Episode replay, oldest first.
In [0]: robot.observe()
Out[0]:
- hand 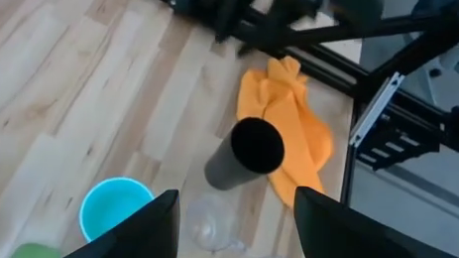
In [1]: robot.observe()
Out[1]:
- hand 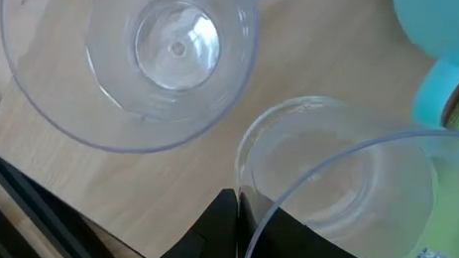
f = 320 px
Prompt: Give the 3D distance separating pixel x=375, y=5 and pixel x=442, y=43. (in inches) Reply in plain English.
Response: The distance separating pixel x=375, y=5 and pixel x=442, y=43 is roughly 1.5 in.

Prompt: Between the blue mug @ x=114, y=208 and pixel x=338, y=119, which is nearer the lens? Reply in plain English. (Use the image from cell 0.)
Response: Looking at pixel x=338, y=119 and the blue mug @ x=114, y=208, the camera sits closer to the blue mug @ x=114, y=208.

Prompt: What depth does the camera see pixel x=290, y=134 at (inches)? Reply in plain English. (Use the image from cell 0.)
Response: The distance from the camera to pixel x=290, y=134 is 22.4 in.

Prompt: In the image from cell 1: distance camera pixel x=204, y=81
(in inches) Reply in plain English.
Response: The camera is separated from pixel x=204, y=81 by 6.9 in.

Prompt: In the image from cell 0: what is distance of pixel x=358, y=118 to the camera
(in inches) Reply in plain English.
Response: The depth of pixel x=358, y=118 is 26.6 in.

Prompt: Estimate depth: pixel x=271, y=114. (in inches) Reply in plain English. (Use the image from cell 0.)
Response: The z-distance from the camera to pixel x=271, y=114 is 22.2 in.

